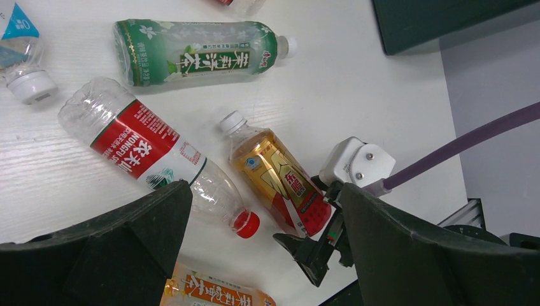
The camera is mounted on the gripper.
Prompt: Which direction, right or left, would the bottle at (x=104, y=116) need to go to end up on the other side of the red cap at (x=246, y=223) as seen by the camera?
Response: Right

Prompt: To blur out the bottle at (x=104, y=116) for privacy, which half of the image should I blur, left or right?
Response: Left

Prompt: To drag a selection box from the center of the red cap at (x=246, y=223) to the center of the bottle at (x=104, y=116) in top-origin pixel coordinates, would the y displacement be positive or negative?
Response: Negative

Prompt: In standard image coordinates, where y grows downward, which of the red cap at (x=246, y=223) or the bottle at (x=104, y=116) has the larger y value?
Response: The red cap

